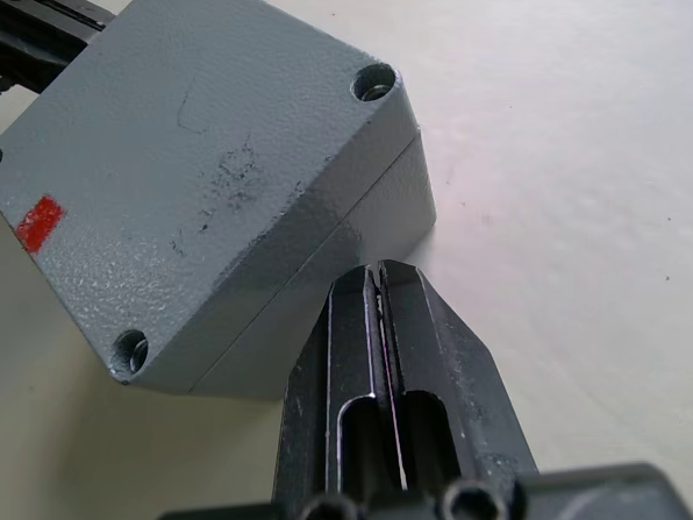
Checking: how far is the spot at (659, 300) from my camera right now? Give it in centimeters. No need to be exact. 12 cm.
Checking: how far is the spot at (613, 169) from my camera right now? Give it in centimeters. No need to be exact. 13 cm.
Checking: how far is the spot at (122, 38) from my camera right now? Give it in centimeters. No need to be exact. 10 cm.
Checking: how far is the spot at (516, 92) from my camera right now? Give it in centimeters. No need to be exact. 15 cm.
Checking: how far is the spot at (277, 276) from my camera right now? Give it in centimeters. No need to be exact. 8 cm.
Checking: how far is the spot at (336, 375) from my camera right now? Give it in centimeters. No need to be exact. 7 cm.
